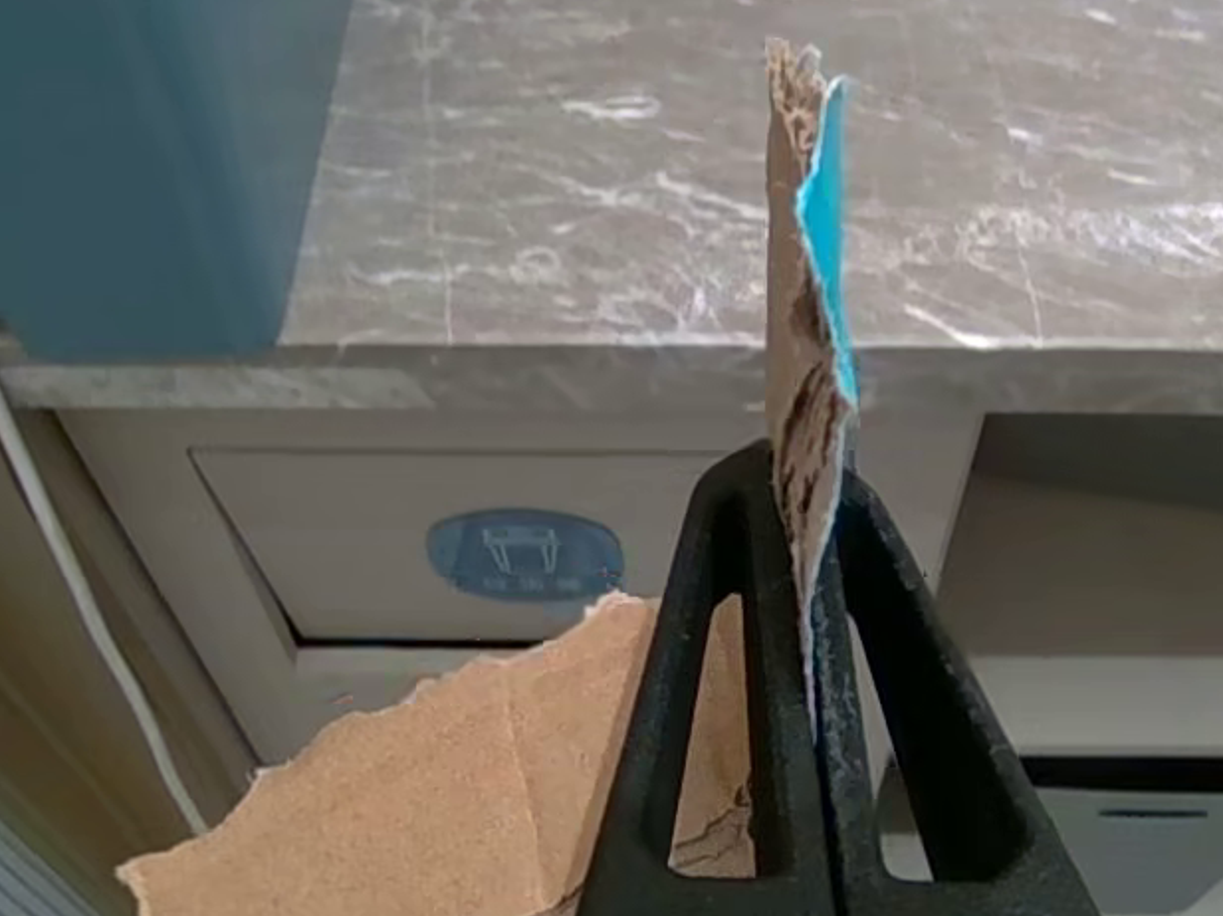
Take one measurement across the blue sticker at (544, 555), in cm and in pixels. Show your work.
Physical size ≈ 10.0 cm
Edge pixels: (427, 555), (621, 555)
Apparent size = 621 − 427 = 194 px
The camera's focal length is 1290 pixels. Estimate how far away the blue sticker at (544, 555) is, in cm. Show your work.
Distance from the camera = focal length × physical size ÷ apparent size = 1290 × 10.0 ÷ 194 = 66.5 cm
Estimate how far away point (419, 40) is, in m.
0.584
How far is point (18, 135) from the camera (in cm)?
37.7
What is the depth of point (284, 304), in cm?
47.3
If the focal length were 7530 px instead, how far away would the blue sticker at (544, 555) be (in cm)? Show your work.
Distance from the camera = focal length × physical size ÷ apparent size = 7530 × 10.0 ÷ 194 = 388.1 cm
